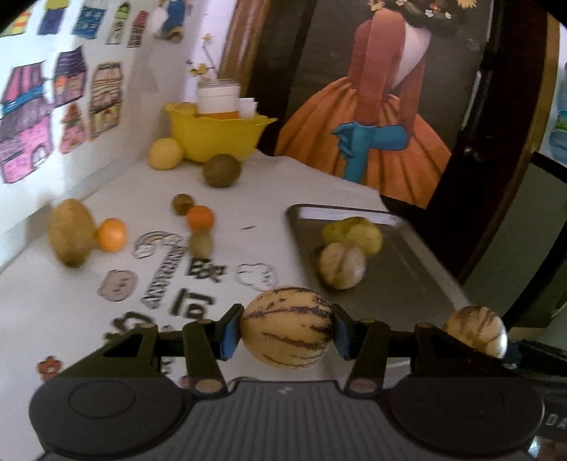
If the image were wrongly displayed as its mirror image, which way would one look from the large brown fruit located at (222, 170) to find the tan melon located at (71, 234), right or left?
Answer:
Right.
Suppose the robot spins its wrist half a turn around the camera's viewing axis. Would the yellow-green fruit located at (354, 234) then appear left or right of the tan melon located at (71, 234)?
Answer:
Left.
Suppose the planner flips the frame vertically. Which side, right or left, holds the lemon?
Answer:
Left.
If the pale yellow striped melon located at (286, 326) is nudged a bit to the left in the camera view, does the horizontal gap between it and the lemon shrink?
Answer:
Yes.
